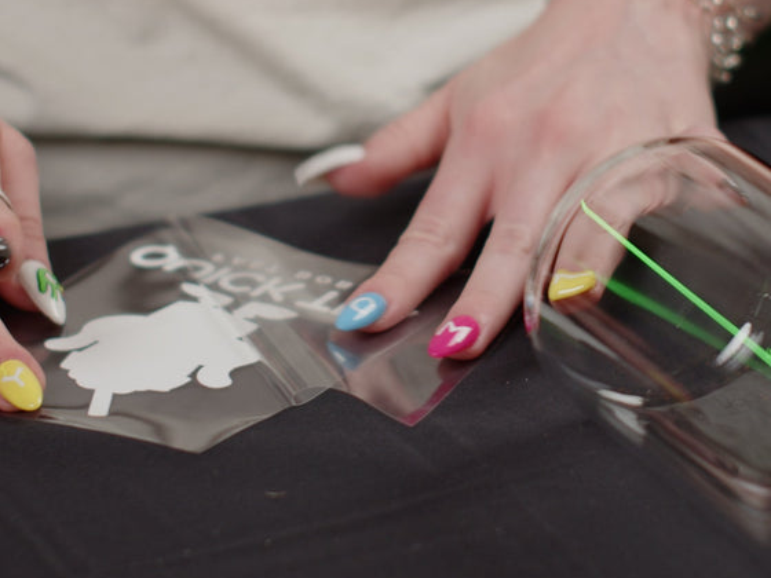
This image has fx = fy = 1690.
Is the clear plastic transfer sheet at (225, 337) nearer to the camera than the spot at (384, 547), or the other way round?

the spot at (384, 547)

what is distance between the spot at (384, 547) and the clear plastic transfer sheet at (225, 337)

10 cm

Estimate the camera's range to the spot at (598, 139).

53 cm

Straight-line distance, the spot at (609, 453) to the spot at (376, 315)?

9 cm

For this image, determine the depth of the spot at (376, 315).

50 cm

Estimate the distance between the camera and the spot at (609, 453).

44 cm

